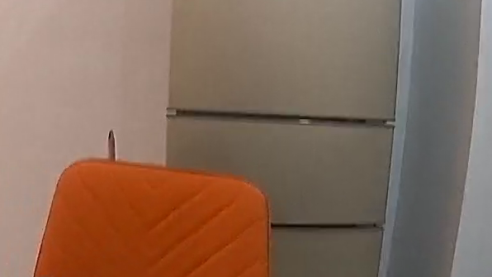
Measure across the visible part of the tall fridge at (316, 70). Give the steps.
Actual size ≈ 50.4 cm
Endpoints: (171, 63), (396, 75)
Size in pixels = sqrt((396 - 171)^2 + (75 - 63)^2) = 225 px
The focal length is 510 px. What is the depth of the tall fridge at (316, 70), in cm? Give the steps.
Depth = focal length * actual size / size in pixels = 510 * 50.4 / 225 = 114.2 cm
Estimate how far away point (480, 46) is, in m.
1.225
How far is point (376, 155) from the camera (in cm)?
114.8
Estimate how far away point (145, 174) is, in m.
0.732
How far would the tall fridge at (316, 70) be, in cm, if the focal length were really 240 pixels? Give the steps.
Depth = focal length * actual size / size in pixels = 240 * 50.4 / 225 = 53.8 cm
